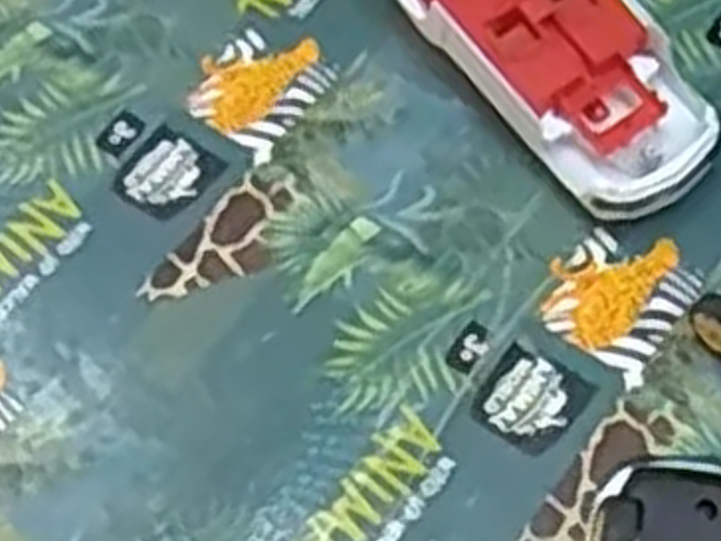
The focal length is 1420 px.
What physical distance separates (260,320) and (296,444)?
0.144ft

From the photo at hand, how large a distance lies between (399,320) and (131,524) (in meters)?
0.10

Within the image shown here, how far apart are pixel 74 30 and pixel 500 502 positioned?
227mm

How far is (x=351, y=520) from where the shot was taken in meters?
0.40

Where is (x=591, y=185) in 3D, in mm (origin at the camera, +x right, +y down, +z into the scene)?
(70, -26, 426)

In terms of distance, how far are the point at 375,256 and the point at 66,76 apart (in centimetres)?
13.0

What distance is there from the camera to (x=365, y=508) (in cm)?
39.8

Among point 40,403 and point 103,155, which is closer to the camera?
point 40,403

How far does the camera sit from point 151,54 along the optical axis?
0.49 m

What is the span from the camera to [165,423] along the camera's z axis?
16.54 inches

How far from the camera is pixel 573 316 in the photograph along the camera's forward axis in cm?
41.9

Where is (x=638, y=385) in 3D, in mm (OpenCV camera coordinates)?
(80, 33, 406)

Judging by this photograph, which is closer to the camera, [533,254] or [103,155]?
[533,254]

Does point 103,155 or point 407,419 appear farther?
point 103,155

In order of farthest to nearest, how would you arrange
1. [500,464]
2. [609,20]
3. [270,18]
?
1. [270,18]
2. [609,20]
3. [500,464]

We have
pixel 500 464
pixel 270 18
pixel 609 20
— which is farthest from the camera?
pixel 270 18

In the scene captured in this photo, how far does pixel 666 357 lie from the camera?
408mm

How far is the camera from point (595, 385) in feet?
1.34

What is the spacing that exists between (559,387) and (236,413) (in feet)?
0.31

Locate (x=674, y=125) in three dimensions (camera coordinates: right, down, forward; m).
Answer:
(0.097, -0.045, 0.432)

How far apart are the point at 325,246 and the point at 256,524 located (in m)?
0.09

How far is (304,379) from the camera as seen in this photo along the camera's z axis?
420 millimetres

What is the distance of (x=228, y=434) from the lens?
1.359 feet
